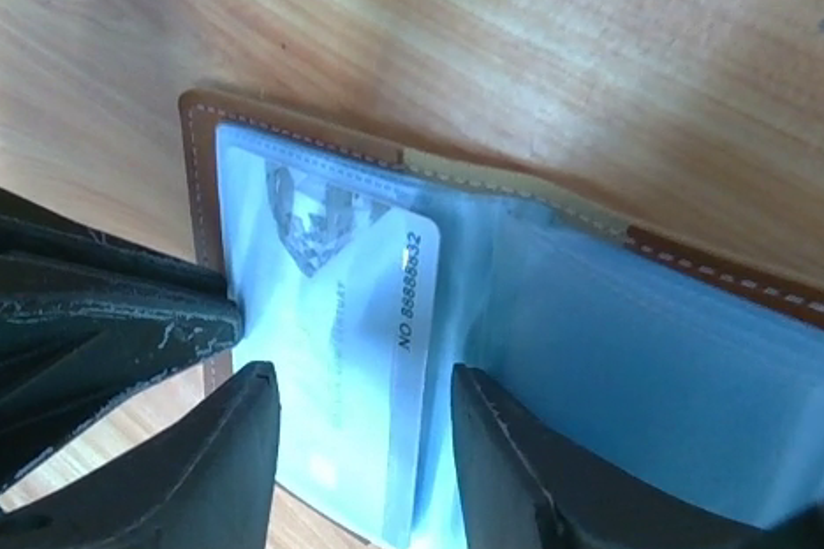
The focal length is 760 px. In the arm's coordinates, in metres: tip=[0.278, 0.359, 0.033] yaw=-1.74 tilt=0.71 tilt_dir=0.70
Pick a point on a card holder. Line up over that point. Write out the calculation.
Card holder: pixel (777, 395)
Where the gripper would land: (367, 361)
Gap right in the picture ~ 0.074 m
Gap up in the picture ~ 0.019 m (as if seen from straight overhead; perspective puts the point's pixel below the landing spot)
Picture right, in the arm's axes = (cos(yaw), sin(yaw)) = (cos(-1.74), sin(-1.74)) = (-0.168, -0.986)
Picture up, in the arm's axes = (-sin(yaw), cos(yaw)) = (0.986, -0.168)
Move = gap right * picture right + gap up * picture up = 0.074 * (-0.168, -0.986) + 0.019 * (0.986, -0.168) = (0.006, -0.076) m
New position = tip + move = (0.278, 0.359) + (0.006, -0.076) = (0.284, 0.283) m
Length of the move = sqrt(0.006**2 + (-0.076)**2) = 0.076 m
Lined up before moving (within 0.02 m)? 0.076 >= 0.02, so no
